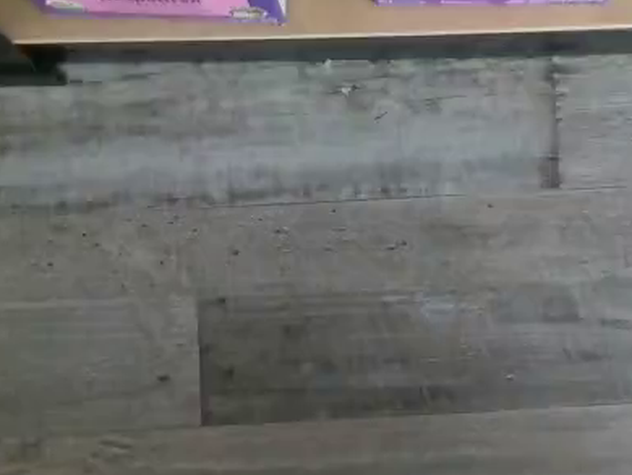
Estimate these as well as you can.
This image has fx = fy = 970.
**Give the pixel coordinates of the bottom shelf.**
(328, 2)

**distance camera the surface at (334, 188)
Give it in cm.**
64.6

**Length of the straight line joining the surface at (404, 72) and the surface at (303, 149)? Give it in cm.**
8.4

